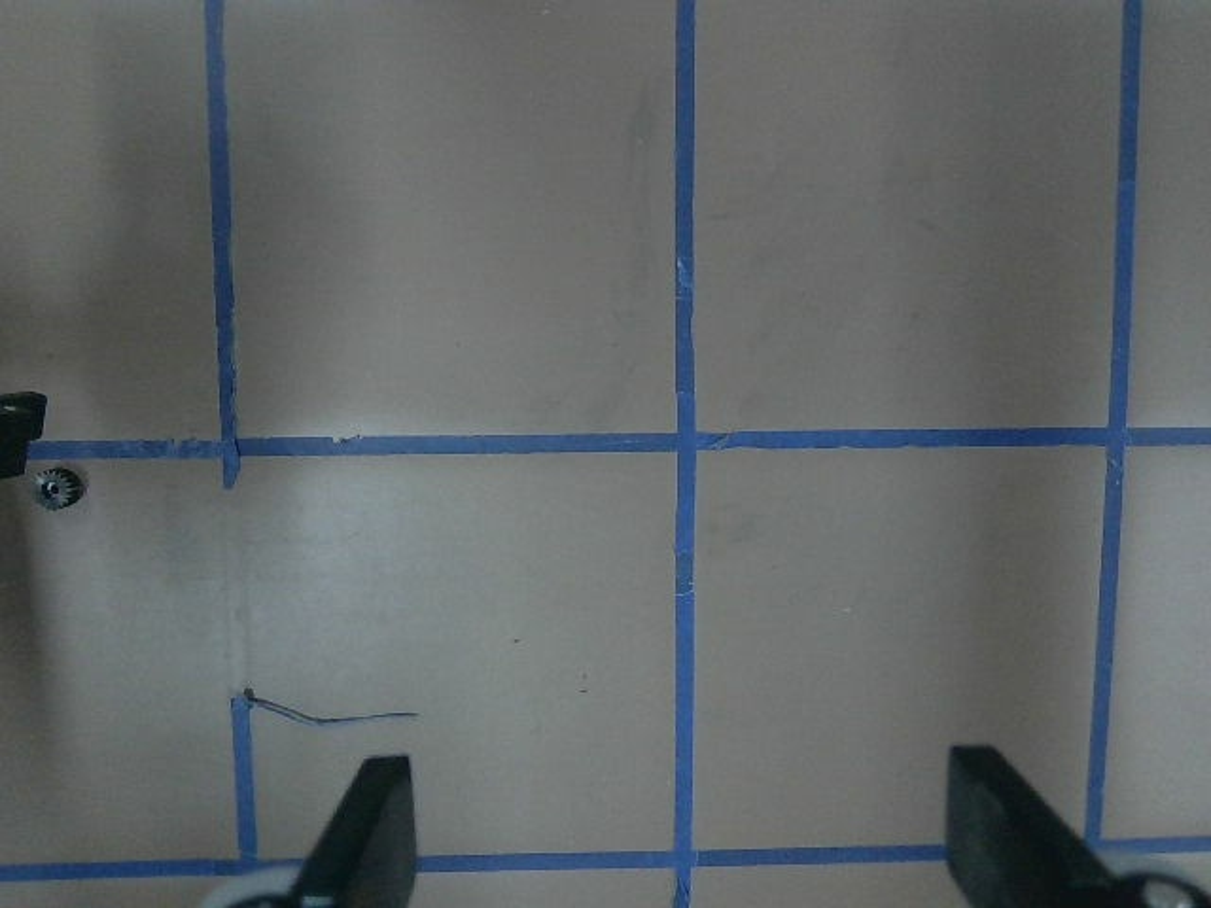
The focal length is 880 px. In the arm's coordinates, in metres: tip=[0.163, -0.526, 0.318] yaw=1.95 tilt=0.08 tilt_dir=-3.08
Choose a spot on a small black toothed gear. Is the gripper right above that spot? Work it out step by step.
Small black toothed gear: pixel (57, 487)
Where the gripper would land: (619, 539)
Error right in the picture ≈ -0.302 m
Error up in the picture ≈ 0.035 m
Picture right, in the arm's axes = (cos(yaw), sin(yaw)) = (cos(1.95), sin(1.95)) = (-0.370, 0.929)
Picture up, in the arm's axes = (-sin(yaw), cos(yaw)) = (-0.929, -0.370)
Move = error right × picture right + error up × picture up = -0.302 × (-0.370, 0.929) + 0.035 × (-0.929, -0.370) = (0.079, -0.294) m
New position = tip + move = (0.163, -0.526) + (0.079, -0.294) = (0.242, -0.820) m
Distance to move = √(0.079² + (-0.294)²) = 0.304 m
Lined up (within 0.02 m)? 0.304 ≥ 0.02, so no
